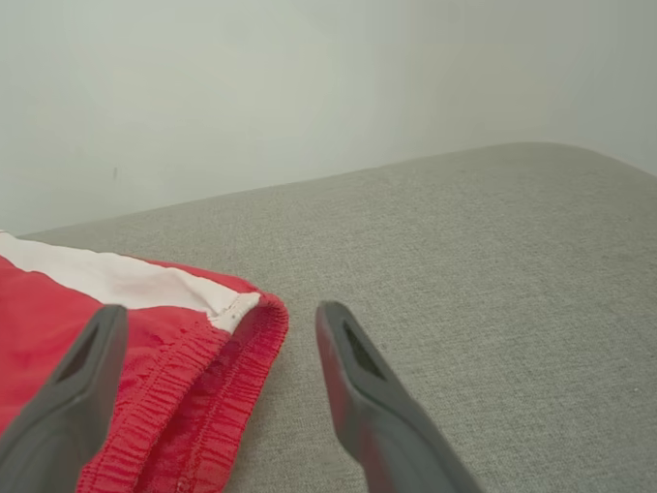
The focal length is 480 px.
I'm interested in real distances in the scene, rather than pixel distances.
Input: Kindly provide the distance between pixel (x=502, y=245) and pixel (x=552, y=482). Tell me briefly.
Output: About 0.168 m.
Input: I'm trying to figure out if pixel (x=23, y=43) or pixel (x=615, y=19) is closer to the camera. Which? Answer in a sentence.
Output: Pixel (x=23, y=43) is in front.
Input: Of the two, pixel (x=545, y=212) and pixel (x=552, y=482), which one is farther back? Answer in a sentence.
Output: The farther one is pixel (x=545, y=212).
Input: Along the viewing direction, how far away is pixel (x=502, y=245)? Tell me briefly.
Output: Roughly 0.327 m from the viewpoint.
Input: Estimate the real-world distance between pixel (x=615, y=19) and pixel (x=174, y=93). Tell me briefly.
Output: Straight line: 0.525 m.
Input: What's the z-distance of pixel (x=3, y=135) from the camera? Tell me briefly.
Output: Depth: 0.536 m.
Input: How far do you reckon pixel (x=3, y=135) is from pixel (x=545, y=212)? Answer in a sentence.
Output: I'd say 0.581 m.
